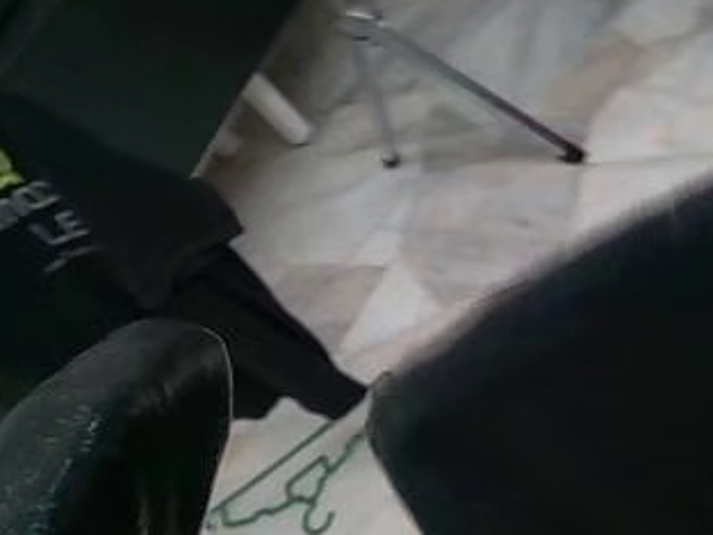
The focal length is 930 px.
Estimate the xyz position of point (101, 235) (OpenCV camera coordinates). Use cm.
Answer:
(-24.5, -3.1, 93.6)

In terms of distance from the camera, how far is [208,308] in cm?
101.6

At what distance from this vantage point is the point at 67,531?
0.214 ft

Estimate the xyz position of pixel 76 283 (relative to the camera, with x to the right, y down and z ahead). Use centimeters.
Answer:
(-29.1, 1.7, 101.0)

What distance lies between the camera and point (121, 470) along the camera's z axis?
7.3 cm

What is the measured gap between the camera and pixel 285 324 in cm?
109.8

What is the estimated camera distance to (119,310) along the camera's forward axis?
1.031 m

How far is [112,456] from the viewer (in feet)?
0.236

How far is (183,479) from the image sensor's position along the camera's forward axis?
89 mm

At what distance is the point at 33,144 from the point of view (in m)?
0.897

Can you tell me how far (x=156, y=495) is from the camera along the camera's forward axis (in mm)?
81

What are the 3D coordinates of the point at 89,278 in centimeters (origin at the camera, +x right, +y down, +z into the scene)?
(-27.5, 1.2, 100.3)
